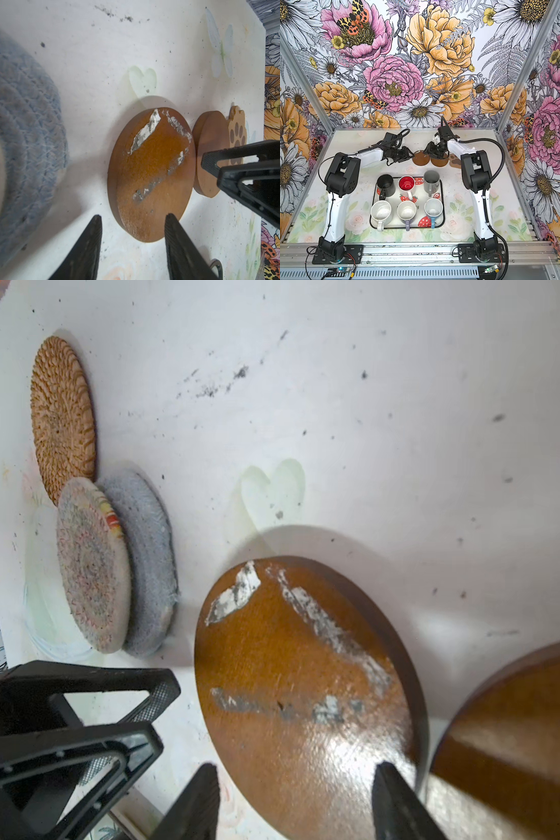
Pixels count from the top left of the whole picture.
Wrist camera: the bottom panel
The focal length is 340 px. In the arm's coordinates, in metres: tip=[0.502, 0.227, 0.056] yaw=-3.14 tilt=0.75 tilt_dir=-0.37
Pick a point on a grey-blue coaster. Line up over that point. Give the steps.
Grey-blue coaster: at (150, 538)
Spot straight below the gripper: (343, 734)
Gap right in the image ≈ -0.126 m
Gap up in the image ≈ 0.054 m
Image right, in the arm's axes = (cos(yaw), sin(yaw)) = (cos(-3.14), sin(-3.14)) = (-1.000, -0.002)
Image up, in the arm's axes = (-sin(yaw), cos(yaw)) = (0.002, -1.000)
Move = gap right × image right + gap up × image up = -0.126 × (-1.000, -0.002) + 0.054 × (0.002, -1.000) = (0.126, -0.054) m
Target = tip + move = (0.502, 0.227) + (0.126, -0.054) = (0.628, 0.173) m
Distance to move = √(0.126² + (-0.054)²) = 0.137 m
Lined up before the move (within 0.02 m)? 0.137 ≥ 0.02, so no
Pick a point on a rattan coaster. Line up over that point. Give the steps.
Rattan coaster: at (62, 416)
Spot straight below the gripper: (343, 734)
Gap right in the image ≈ -0.234 m
Gap up in the image ≈ 0.127 m
Image right, in the arm's axes = (cos(yaw), sin(yaw)) = (cos(-3.14), sin(-3.14)) = (-1.000, -0.002)
Image up, in the arm's axes = (-sin(yaw), cos(yaw)) = (0.002, -1.000)
Move = gap right × image right + gap up × image up = -0.234 × (-1.000, -0.002) + 0.127 × (0.002, -1.000) = (0.234, -0.127) m
Target = tip + move = (0.502, 0.227) + (0.234, -0.127) = (0.736, 0.100) m
Distance to move = √(0.234² + (-0.127)²) = 0.266 m
Lined up before the move (within 0.02 m)? 0.266 ≥ 0.02, so no
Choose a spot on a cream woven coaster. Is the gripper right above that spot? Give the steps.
Cream woven coaster: at (91, 565)
Spot straight below the gripper: (343, 734)
Gap right in the image ≈ -0.192 m
Gap up in the image ≈ 0.035 m
Image right, in the arm's axes = (cos(yaw), sin(yaw)) = (cos(-3.14), sin(-3.14)) = (-1.000, -0.002)
Image up, in the arm's axes = (-sin(yaw), cos(yaw)) = (0.002, -1.000)
Move = gap right × image right + gap up × image up = -0.192 × (-1.000, -0.002) + 0.035 × (0.002, -1.000) = (0.192, -0.035) m
Target = tip + move = (0.502, 0.227) + (0.192, -0.035) = (0.694, 0.192) m
Distance to move = √(0.192² + (-0.035)²) = 0.195 m
Lined up (within 0.02 m)? 0.195 ≥ 0.02, so no
